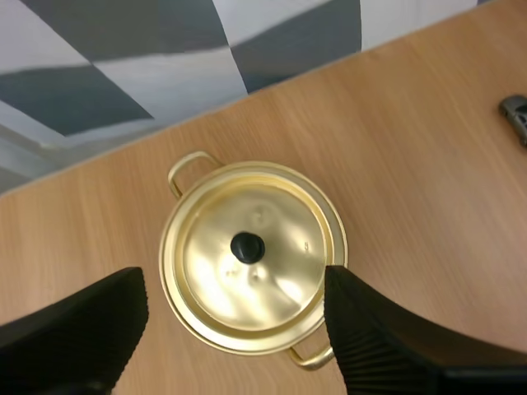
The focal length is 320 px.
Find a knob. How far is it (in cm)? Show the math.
Pixel: (248, 247)
Opposite edges: (235, 235), (260, 259)
Span in the image = sqrt((260 - 235)^2 + (259 - 235)^2) = 35 px
Actual span ≈ 2.9 cm
Depth = focal length * actual span / span in the image = 320 * 2.9 / 35 = 26.5 cm
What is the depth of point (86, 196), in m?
0.410
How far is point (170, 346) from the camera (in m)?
0.347
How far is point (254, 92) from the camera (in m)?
0.421
